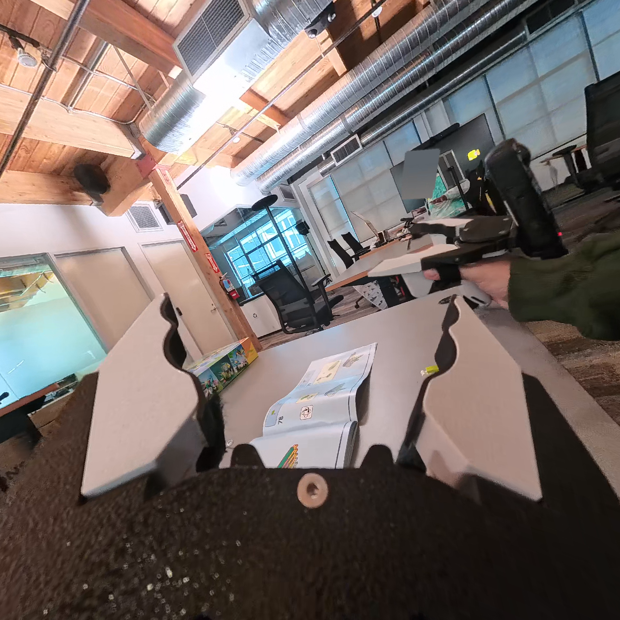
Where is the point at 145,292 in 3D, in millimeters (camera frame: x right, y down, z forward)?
(-2678, -286, 4226)

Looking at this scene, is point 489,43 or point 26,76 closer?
point 26,76

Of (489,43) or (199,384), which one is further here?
(489,43)

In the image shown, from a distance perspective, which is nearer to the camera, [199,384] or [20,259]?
[199,384]

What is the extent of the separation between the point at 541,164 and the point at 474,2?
8.413 ft

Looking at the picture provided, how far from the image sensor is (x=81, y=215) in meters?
3.741

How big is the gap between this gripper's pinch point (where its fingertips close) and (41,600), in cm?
13.4

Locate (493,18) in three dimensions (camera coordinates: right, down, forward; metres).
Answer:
(2.565, -4.061, 3.629)

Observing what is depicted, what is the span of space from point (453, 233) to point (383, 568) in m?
0.387

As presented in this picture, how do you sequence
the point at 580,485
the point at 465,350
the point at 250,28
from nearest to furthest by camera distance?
1. the point at 580,485
2. the point at 465,350
3. the point at 250,28

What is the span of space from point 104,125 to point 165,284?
89.44 inches

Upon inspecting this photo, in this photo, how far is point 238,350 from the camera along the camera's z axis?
0.666 metres

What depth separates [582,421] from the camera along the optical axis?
165mm

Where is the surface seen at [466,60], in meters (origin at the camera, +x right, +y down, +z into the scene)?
(2.813, -4.482, 4.668)

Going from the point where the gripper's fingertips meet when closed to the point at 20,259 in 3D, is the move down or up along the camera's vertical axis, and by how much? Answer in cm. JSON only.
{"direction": "up", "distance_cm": 58.4}

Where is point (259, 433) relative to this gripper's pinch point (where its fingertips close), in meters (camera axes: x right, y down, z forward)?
(-0.065, 0.173, 0.182)

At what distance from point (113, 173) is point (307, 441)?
4.921m

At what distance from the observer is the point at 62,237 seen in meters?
3.466

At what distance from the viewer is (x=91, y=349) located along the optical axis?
3.413 metres

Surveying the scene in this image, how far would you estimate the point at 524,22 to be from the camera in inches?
167.75

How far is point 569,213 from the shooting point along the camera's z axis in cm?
330.6

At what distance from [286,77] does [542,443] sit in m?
5.157

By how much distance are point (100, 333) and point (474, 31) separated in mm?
6719

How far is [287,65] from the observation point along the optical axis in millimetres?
3628

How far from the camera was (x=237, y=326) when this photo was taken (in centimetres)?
384.9

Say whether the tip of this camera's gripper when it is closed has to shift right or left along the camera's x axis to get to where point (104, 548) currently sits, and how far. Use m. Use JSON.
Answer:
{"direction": "left", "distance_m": 0.036}

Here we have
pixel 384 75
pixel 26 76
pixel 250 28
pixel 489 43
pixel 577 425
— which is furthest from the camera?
pixel 489 43
